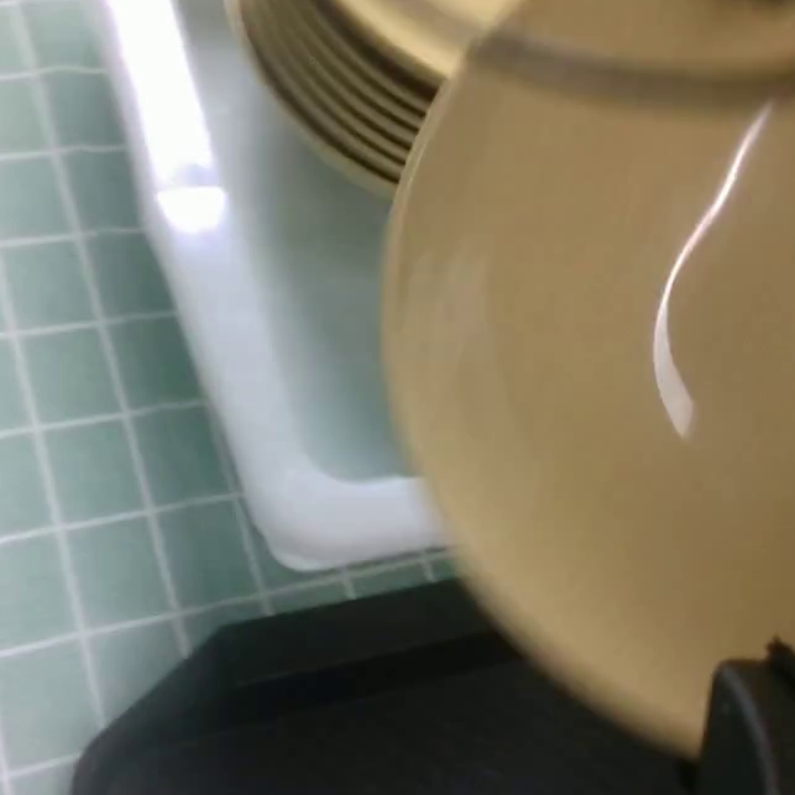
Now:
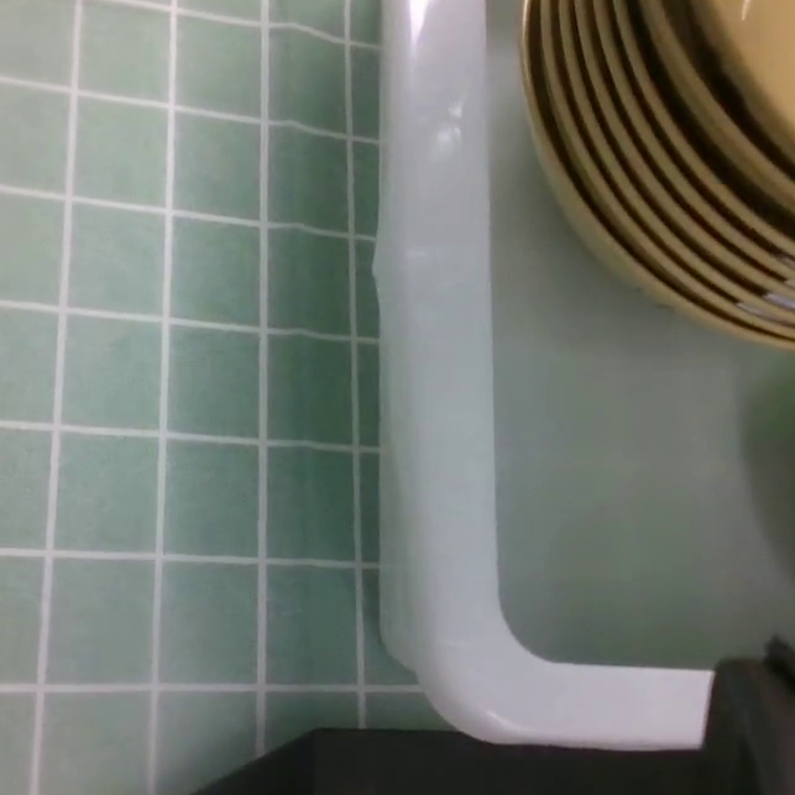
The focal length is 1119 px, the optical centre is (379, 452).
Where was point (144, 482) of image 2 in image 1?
[29, 470]
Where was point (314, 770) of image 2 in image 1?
[227, 655]
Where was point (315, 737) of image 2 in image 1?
[224, 632]
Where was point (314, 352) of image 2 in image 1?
[150, 331]
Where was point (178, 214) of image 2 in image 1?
[0, 244]
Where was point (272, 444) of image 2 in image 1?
[134, 413]
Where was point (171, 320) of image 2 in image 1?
[18, 333]
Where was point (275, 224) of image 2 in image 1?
[86, 232]
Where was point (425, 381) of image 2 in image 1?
[206, 296]
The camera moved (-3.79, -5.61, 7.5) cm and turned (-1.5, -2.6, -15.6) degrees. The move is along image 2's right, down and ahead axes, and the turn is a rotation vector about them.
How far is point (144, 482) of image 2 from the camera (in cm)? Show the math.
Same point in image 1: (29, 470)
Lens distortion: small
Without the rotation = (29, 470) rotated by (1.5, 2.6, 15.6) degrees = (95, 354)
Parallax in y = 354 - 482 = -128 px
Pixels from centre = 354 - 452 = -98 px
Depth = (focal length · move down - pixels from centre · move ahead) / parallax = (1119 · (-5.61) - (-98) · 7.5) / (-128) = (-6277.59 - (-735)) / (-128) = -5542.59 / (-128) = 43.3 cm
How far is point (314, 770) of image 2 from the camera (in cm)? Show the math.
Same point in image 1: (227, 655)
Lens distortion: small
Without the rotation = (227, 655) rotated by (1.5, 2.6, 15.6) degrees = (234, 583)
Parallax in y = 583 - 770 = -187 px
Pixels from centre = 583 - 452 = 131 px
Depth = (focal length · move down - pixels from centre · move ahead) / parallax = (1119 · (-5.61) - 131 · 7.5) / (-187) = (-6277.59 - 982.5) / (-187) = -7260.09 / (-187) = 38.8 cm
